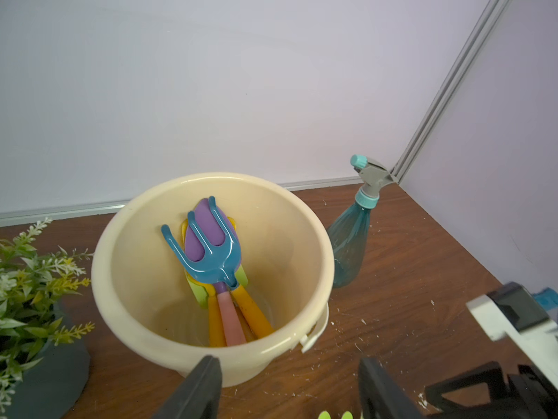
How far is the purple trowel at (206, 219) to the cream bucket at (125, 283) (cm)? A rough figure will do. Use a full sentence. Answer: The segment joining the purple trowel at (206, 219) and the cream bucket at (125, 283) has a length of 11 centimetres.
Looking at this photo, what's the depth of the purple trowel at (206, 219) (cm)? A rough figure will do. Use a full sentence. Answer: In camera coordinates, the purple trowel at (206, 219) has a depth of 30 centimetres.
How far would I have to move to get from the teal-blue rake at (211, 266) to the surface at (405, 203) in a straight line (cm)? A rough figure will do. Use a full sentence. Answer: The surface at (405, 203) lies at a distance from the teal-blue rake at (211, 266) of about 58 centimetres.
